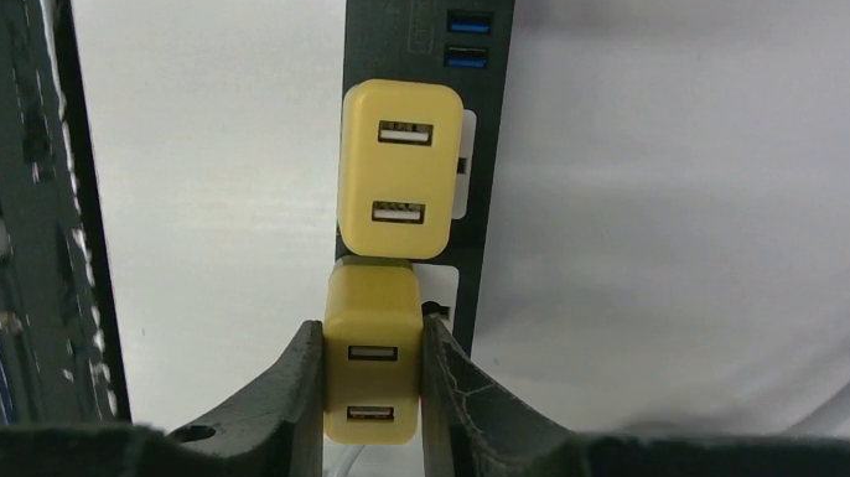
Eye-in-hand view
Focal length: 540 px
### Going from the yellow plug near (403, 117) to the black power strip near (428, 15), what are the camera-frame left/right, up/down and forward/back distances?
Right by 0.3 in, up by 1.5 in, forward by 1.3 in.

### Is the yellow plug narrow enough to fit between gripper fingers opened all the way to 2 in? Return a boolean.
True

